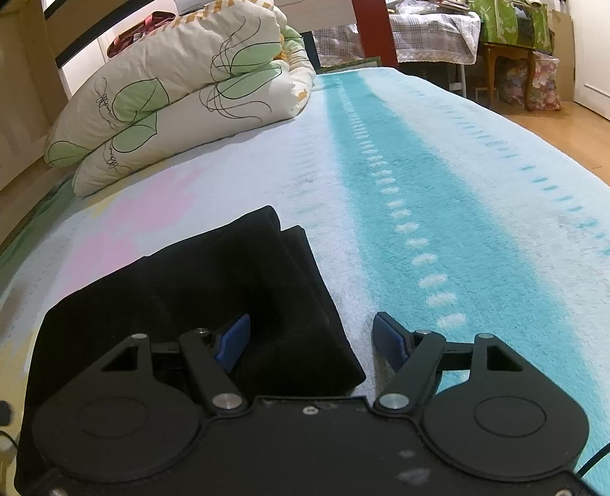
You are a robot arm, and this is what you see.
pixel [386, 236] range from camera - 7.8 in
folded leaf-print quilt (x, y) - [181, 92]
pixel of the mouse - not in this picture
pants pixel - [228, 289]
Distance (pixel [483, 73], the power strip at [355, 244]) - no power strip in view
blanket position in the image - [438, 213]
